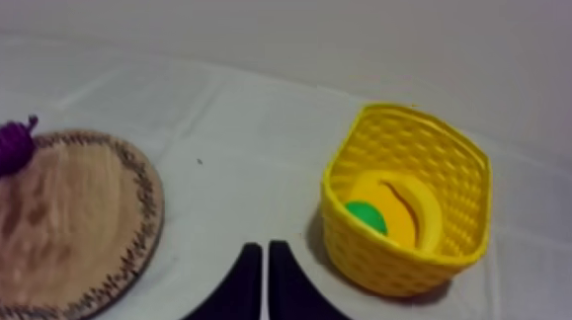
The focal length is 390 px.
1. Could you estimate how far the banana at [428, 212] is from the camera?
Around 46.7 centimeters
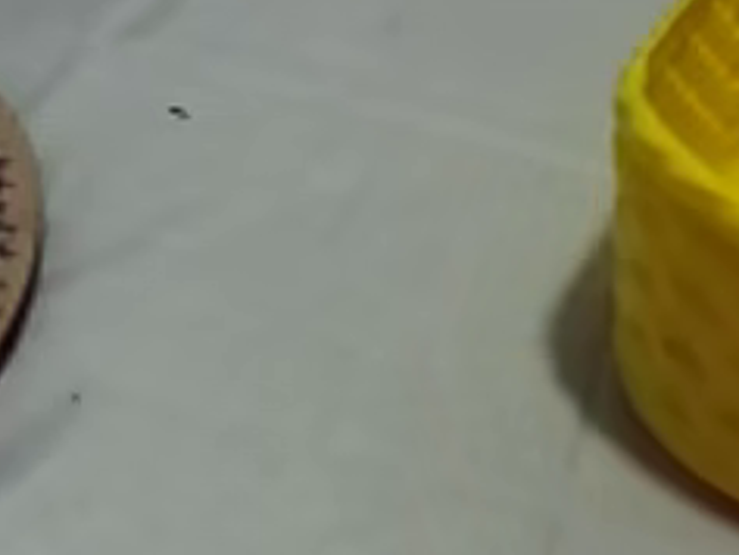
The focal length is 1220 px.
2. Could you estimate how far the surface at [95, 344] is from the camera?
Around 37.3 centimeters
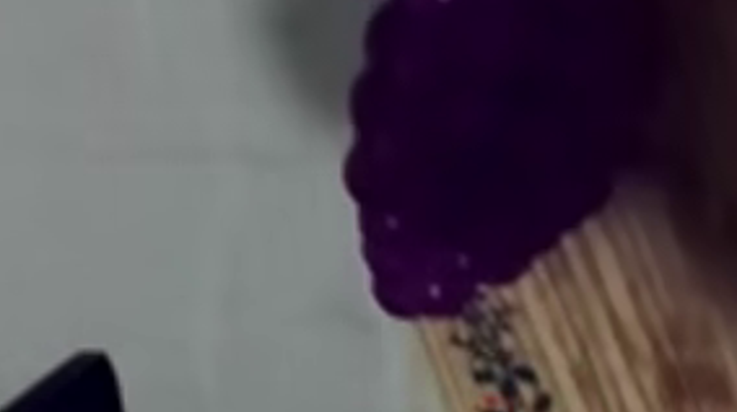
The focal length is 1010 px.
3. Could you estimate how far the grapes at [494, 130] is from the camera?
Around 20.9 centimeters
